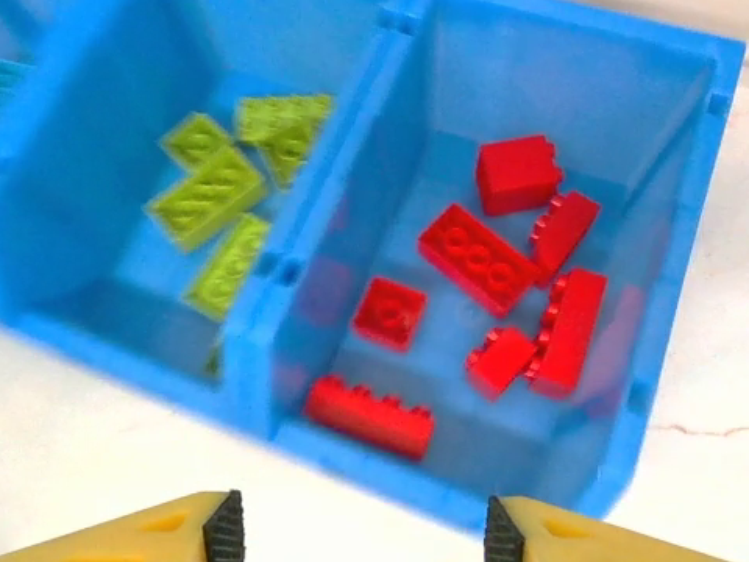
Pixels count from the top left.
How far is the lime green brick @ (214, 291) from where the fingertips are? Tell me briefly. That's about 28.2 centimetres.
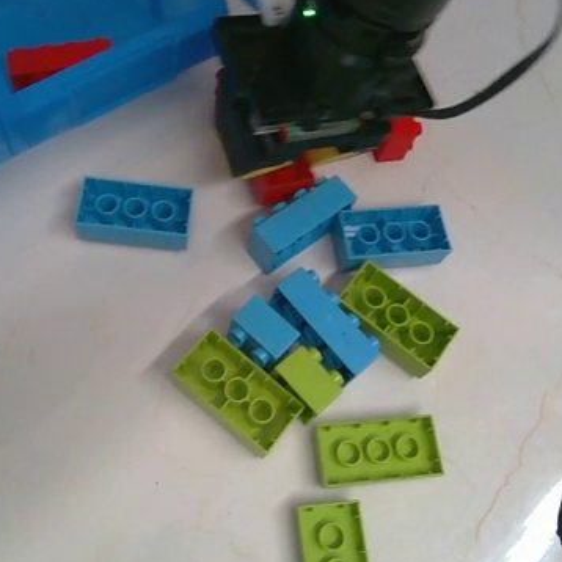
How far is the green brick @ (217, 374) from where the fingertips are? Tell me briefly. That's about 23.2 centimetres.
